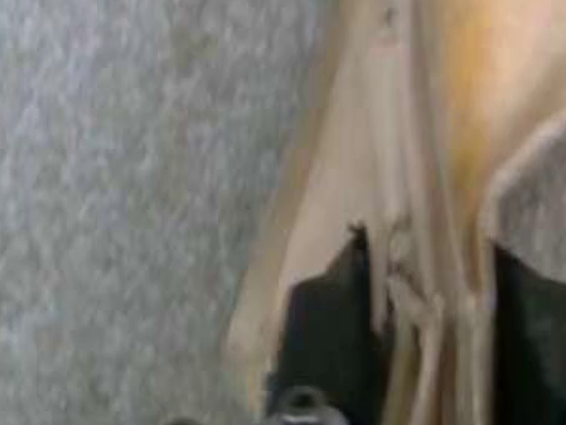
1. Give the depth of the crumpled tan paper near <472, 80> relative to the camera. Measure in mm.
130
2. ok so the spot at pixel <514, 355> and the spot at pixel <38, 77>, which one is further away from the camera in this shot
spot at pixel <38, 77>
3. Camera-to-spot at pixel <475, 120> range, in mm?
128
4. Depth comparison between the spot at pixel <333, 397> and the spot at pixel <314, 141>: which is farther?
spot at pixel <314, 141>
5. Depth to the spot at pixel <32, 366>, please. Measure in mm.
150
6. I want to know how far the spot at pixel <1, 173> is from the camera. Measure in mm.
163
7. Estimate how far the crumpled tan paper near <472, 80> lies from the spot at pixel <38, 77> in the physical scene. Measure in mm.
109
